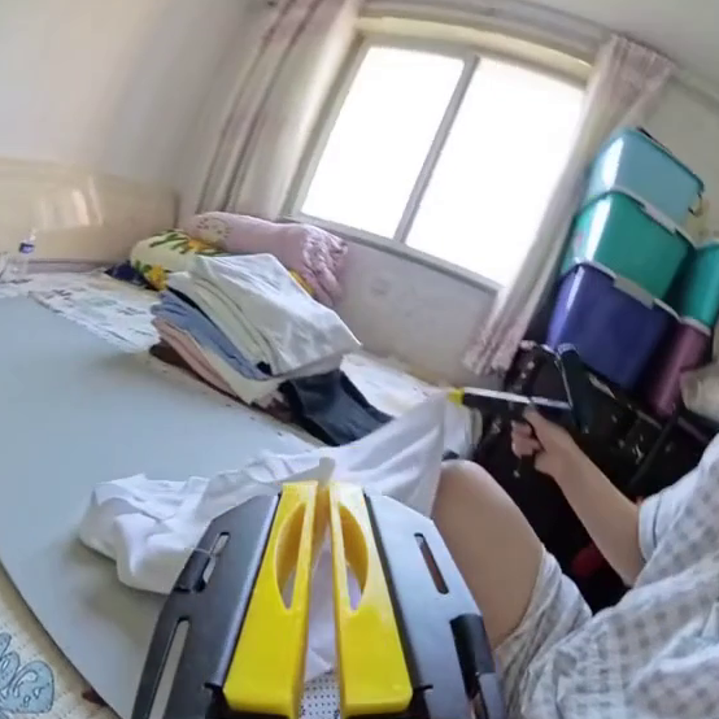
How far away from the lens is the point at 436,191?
2266mm

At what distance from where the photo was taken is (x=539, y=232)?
1689mm

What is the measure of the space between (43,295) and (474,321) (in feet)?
6.767

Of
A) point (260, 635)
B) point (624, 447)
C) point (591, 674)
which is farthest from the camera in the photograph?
point (624, 447)

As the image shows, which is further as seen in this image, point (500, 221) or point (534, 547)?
point (500, 221)

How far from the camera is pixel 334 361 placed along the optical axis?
0.936m

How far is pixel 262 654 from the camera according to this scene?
5.2 cm

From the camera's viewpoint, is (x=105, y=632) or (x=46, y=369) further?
(x=46, y=369)

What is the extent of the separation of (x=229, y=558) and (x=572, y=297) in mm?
1518

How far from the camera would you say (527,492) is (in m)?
1.225

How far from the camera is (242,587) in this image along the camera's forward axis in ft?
0.223

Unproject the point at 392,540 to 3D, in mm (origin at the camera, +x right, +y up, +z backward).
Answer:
(9, -46, -86)

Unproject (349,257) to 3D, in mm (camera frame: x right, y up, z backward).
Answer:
(-51, 618, -2223)

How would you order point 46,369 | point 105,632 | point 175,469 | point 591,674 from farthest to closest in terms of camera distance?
point 46,369 → point 175,469 → point 591,674 → point 105,632

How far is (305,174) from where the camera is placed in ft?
8.233

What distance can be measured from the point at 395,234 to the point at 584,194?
114.2cm

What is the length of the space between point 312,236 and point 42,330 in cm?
127.8

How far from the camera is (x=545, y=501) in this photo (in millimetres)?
1192

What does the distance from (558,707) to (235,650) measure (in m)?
0.455

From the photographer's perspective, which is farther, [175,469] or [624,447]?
[624,447]

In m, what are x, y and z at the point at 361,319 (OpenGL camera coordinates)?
(0.013, 0.236, -2.202)

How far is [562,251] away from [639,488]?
1.111 meters

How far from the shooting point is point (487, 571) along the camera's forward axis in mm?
473
